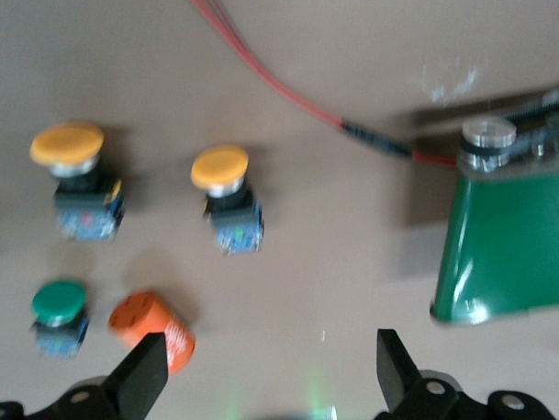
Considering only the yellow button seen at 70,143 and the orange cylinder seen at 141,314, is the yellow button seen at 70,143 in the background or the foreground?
the foreground
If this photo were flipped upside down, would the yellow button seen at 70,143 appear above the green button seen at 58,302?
no
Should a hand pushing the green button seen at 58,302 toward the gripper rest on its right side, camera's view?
no
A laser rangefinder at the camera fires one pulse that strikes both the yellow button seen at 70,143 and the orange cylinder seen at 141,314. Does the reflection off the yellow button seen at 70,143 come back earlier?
yes
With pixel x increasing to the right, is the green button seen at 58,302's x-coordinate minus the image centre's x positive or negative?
negative
